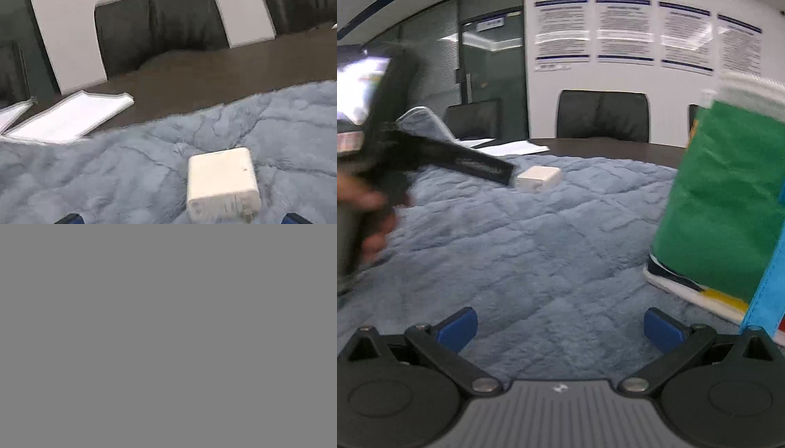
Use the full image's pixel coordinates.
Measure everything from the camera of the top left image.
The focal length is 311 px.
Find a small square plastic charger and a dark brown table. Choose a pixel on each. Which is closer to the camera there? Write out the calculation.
Small square plastic charger: pixel (222, 184), depth ≈ 21.3 cm
Dark brown table: pixel (228, 76), depth ≈ 51.9 cm
Compare the depths: 21.3 < 51.9
Answer: small square plastic charger
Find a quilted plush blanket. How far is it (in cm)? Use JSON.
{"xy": [331, 151], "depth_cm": 23.0}
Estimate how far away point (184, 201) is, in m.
0.22
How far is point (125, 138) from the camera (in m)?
0.33
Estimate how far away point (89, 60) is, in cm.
252.4
